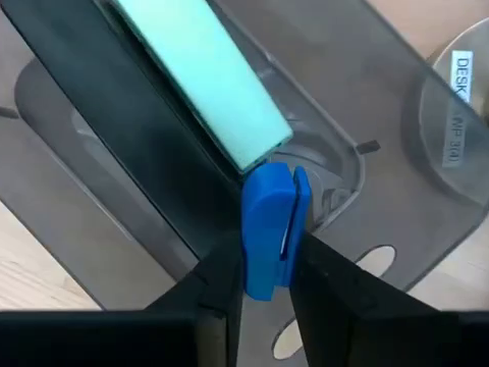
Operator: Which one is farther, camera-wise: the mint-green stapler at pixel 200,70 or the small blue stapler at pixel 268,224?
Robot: I think the mint-green stapler.
